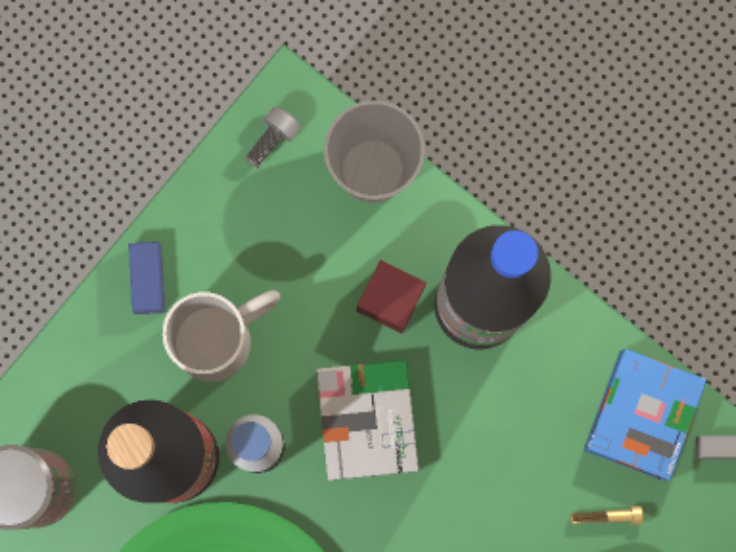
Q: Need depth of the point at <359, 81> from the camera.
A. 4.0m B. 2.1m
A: B
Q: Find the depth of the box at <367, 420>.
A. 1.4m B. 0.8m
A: A
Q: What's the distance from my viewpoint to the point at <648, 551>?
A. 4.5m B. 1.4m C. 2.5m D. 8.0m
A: B
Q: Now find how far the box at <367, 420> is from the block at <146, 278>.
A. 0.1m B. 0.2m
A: B
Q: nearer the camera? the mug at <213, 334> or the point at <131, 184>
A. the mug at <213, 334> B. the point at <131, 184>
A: A
